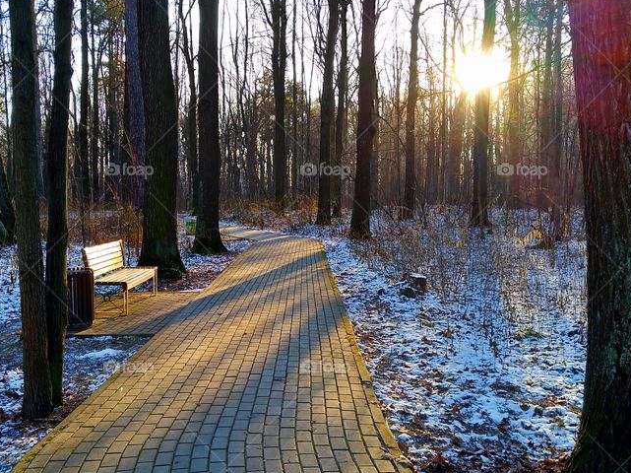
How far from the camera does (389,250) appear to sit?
42.4 feet

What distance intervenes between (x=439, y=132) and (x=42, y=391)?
3484cm

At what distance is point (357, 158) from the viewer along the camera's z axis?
16763 millimetres

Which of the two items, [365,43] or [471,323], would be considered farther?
[365,43]

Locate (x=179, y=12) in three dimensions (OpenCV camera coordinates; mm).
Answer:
(-6938, -11446, 28316)

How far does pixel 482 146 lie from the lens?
18.7 m

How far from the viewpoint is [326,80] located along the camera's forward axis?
23.6 metres

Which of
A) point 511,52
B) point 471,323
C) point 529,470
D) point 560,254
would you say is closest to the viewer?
point 529,470

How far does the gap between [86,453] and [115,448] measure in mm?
191

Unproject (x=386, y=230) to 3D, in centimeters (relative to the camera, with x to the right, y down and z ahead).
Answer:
(174, -16, 1374)

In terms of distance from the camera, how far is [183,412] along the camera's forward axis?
454cm

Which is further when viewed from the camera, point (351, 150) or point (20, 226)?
point (351, 150)

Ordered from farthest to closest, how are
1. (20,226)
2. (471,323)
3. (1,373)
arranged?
(471,323)
(1,373)
(20,226)

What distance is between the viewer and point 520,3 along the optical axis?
23049mm

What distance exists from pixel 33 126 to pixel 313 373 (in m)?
3.35

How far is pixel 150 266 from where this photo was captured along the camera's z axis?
11484 millimetres

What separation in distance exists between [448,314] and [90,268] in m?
5.24

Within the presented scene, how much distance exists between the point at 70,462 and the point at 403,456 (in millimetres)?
2227

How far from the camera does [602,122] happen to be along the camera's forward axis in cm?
290

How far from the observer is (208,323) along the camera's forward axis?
774 cm

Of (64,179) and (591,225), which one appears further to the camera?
(64,179)

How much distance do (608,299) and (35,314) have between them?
417 cm

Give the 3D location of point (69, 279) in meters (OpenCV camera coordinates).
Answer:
(-3.40, 0.59, 7.68)
